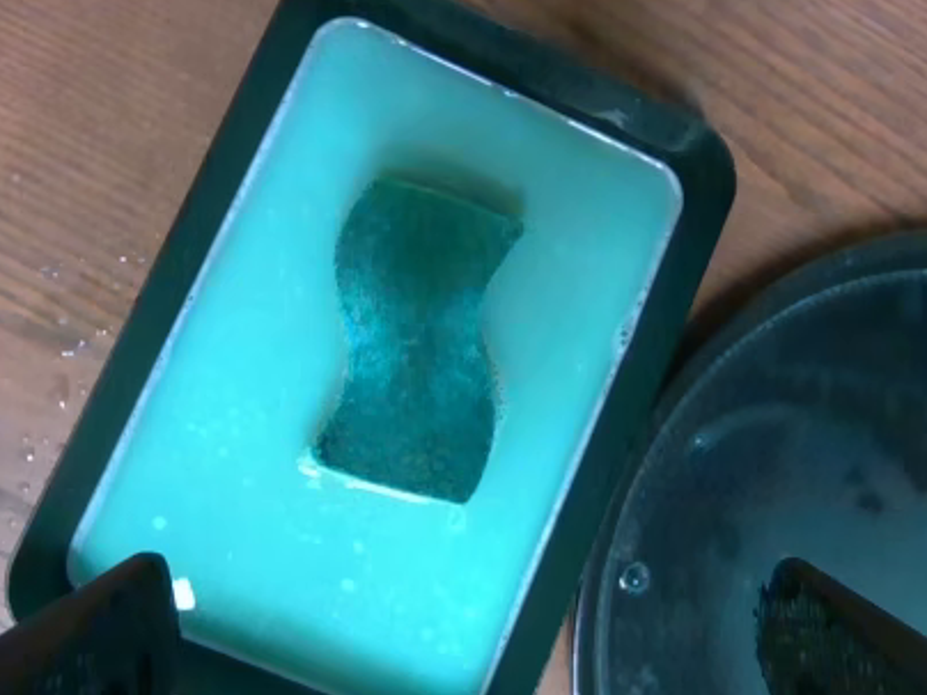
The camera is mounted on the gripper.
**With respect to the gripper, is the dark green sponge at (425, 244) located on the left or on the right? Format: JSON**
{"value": "left"}

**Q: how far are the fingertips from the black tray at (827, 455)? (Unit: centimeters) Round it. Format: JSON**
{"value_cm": 28}

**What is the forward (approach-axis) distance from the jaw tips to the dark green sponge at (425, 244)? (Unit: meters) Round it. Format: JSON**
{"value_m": 0.20}

